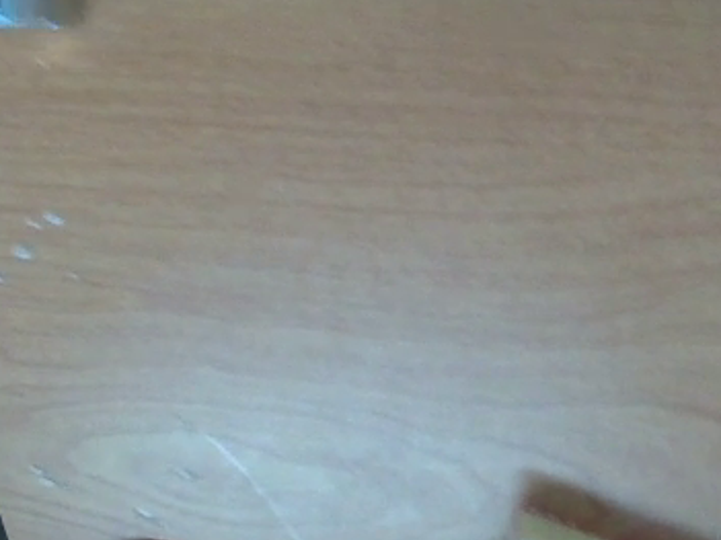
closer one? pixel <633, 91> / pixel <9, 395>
Pixel <633, 91>
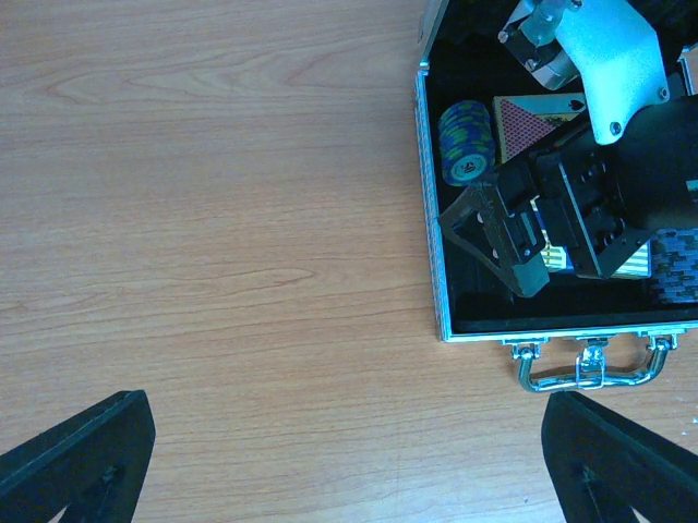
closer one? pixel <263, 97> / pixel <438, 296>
Pixel <438, 296>
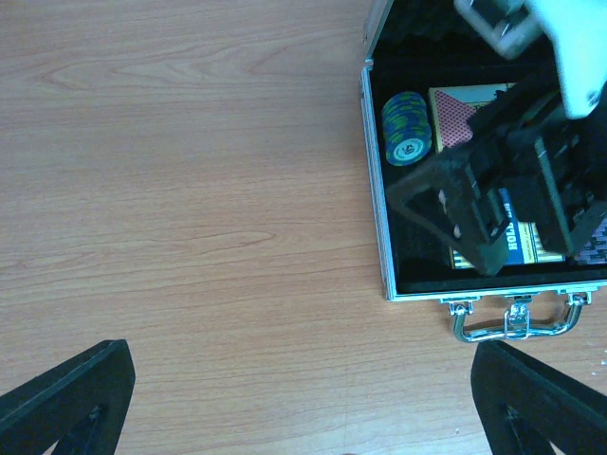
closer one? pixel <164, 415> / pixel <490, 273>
Pixel <490, 273>
